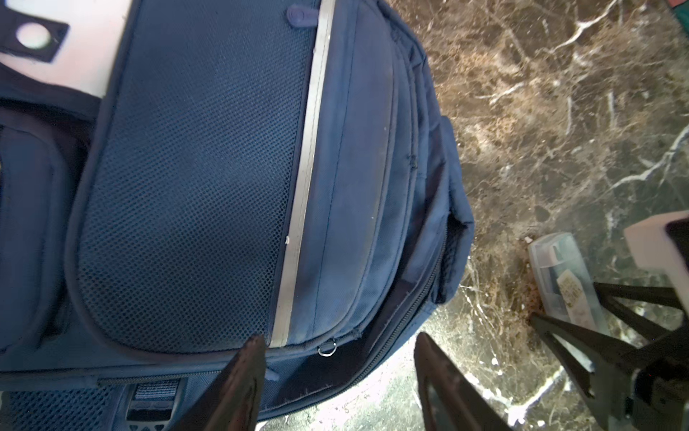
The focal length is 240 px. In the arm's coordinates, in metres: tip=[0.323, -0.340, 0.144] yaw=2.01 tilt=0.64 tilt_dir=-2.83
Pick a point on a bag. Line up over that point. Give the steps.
Bag: at (271, 211)
Spot straight below the gripper: (328, 313)
Error right in the picture ≈ -0.035 m
Error up in the picture ≈ 0.059 m
Picture right, in the arm's axes = (cos(yaw), sin(yaw)) = (cos(2.01), sin(2.01)) = (-0.425, 0.905)
Picture up, in the arm's axes = (-sin(yaw), cos(yaw)) = (-0.905, -0.425)
Move = error right * picture right + error up * picture up = -0.035 * (-0.425, 0.905) + 0.059 * (-0.905, -0.425) = (-0.039, -0.057) m
Target = tip + move = (0.323, -0.340) + (-0.039, -0.057) = (0.284, -0.397) m
Distance to move = sqrt((-0.039)^2 + (-0.057)^2) = 0.069 m
Lined up already (within 0.02 m)? 0.069 >= 0.02, so no
